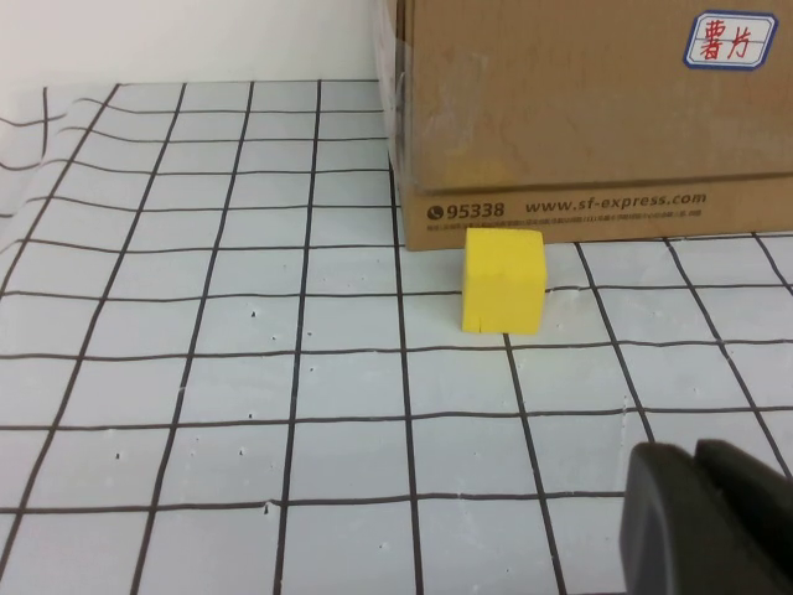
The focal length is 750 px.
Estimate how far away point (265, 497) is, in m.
0.288
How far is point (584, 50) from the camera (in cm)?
32.7
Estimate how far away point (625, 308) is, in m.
0.370
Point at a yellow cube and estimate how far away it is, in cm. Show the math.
Location: (504, 282)
Edge pixels: (502, 333), (507, 230)
Size in pixels = √((507 − 502)² + (333 − 230)²) = 103 px
Real size ≈ 4.9 cm
Distance = focal length × real size / size in pixels = 750 × 4.9 / 103 = 35.7 cm
